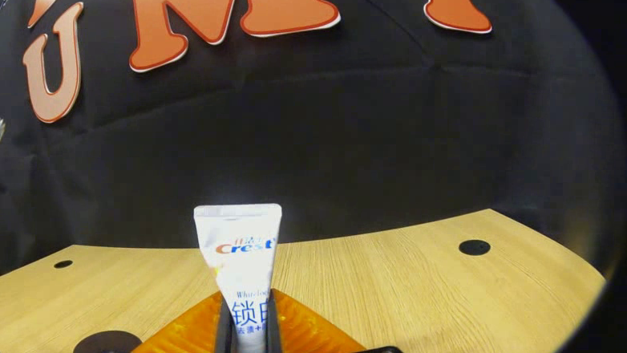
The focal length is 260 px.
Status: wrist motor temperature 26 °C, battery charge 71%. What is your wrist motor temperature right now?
26 °C.
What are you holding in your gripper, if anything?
I'm holding a white tube of Crest toothpaste.
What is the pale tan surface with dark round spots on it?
A wooden tabletop.
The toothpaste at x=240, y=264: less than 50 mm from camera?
no
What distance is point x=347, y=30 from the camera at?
321 mm
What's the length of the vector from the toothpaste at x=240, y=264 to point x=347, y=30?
365 mm
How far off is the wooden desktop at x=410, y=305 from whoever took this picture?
211 mm
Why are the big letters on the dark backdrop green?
The big letters aren't green, they're orange.
